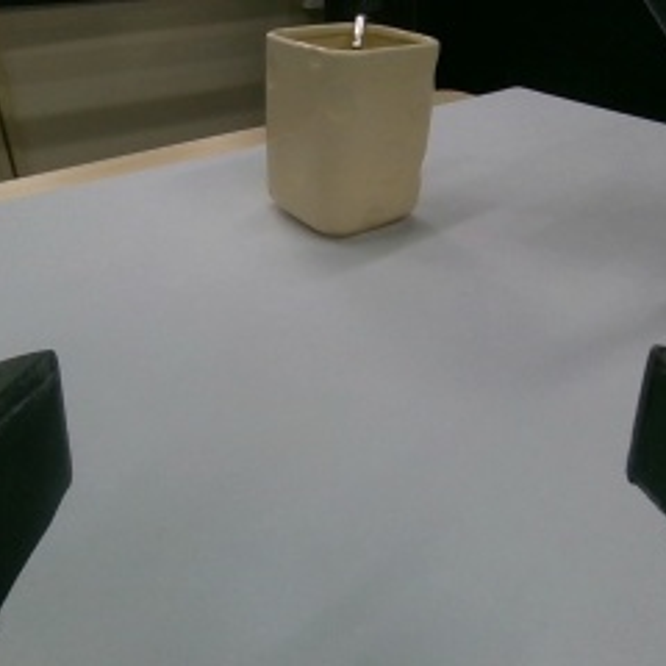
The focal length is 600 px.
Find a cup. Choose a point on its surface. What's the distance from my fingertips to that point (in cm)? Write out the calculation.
Where the fingertips would meet: at (340, 373), depth ≈ 11.4 cm
Cup: at (348, 123), depth ≈ 32.6 cm
Forward = object depth - fingertip depth = 32.6 - 11.4 = 21.2 cm
Right of the fingertips ≈ 2.2 cm
Down from the fingertips ≈ -12.1 cm
Distance = √(forward² + right² + down²) = √(21.2² + 2.2² + (-12.1)²) = 24.5 cm
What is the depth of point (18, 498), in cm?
7.8
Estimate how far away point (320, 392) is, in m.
0.260
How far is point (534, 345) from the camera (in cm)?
28.9
